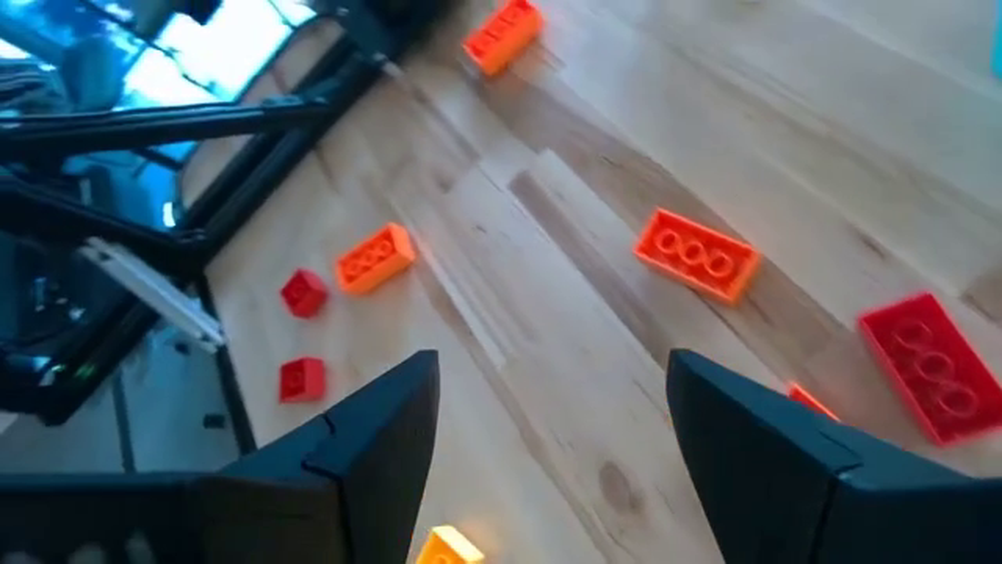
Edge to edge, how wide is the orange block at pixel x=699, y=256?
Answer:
1.4 inches
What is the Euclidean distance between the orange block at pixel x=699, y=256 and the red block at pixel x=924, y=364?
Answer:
About 4.6 inches, straight-line.
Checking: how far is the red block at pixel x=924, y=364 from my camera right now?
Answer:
It's roughly 9.1 inches from the lens.
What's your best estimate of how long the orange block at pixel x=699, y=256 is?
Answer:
Roughly 2.6 inches.
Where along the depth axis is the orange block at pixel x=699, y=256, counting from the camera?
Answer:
Approximately 11.8 inches.
